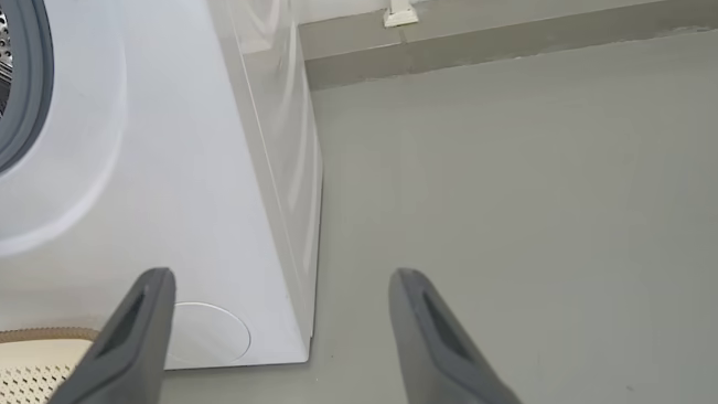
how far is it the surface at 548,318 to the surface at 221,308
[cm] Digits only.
34.7
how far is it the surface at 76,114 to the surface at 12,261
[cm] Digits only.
18.3
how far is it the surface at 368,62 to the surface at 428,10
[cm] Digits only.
18.9
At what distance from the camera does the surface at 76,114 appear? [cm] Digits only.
40.3
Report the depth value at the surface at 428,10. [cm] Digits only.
120.1
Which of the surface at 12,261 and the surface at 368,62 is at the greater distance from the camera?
surface at 368,62
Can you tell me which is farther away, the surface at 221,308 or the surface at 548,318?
surface at 548,318
